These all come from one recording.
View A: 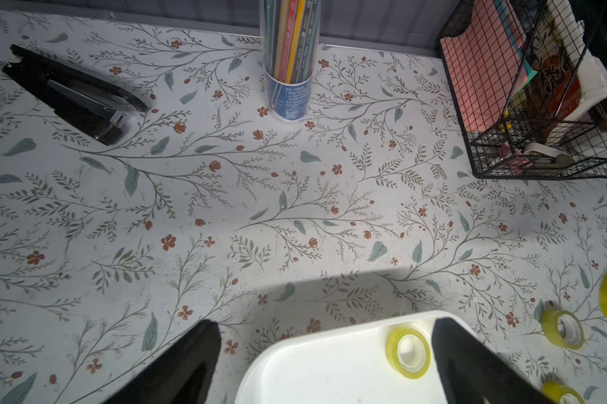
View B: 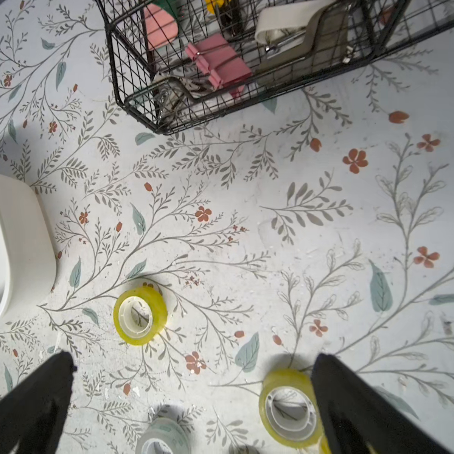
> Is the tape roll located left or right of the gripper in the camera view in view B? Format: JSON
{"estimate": "left"}
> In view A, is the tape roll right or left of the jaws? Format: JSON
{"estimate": "right"}
